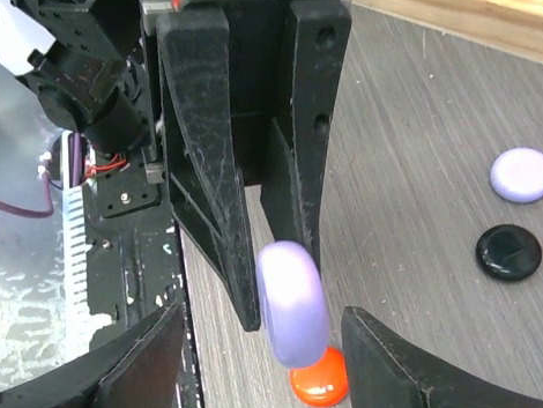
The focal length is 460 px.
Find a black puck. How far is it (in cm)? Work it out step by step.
Position in the image: (508, 252)
Endpoints: (508, 224), (508, 281)
Size in pixels = 281 − 224 = 57 px
True size ≈ 4.7 cm
Distance = focal length × true size ÷ size in pixels = 460 × 4.7 ÷ 57 = 37.9 cm
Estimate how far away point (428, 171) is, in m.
0.42
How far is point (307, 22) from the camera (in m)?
0.16
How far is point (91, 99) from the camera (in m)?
0.40
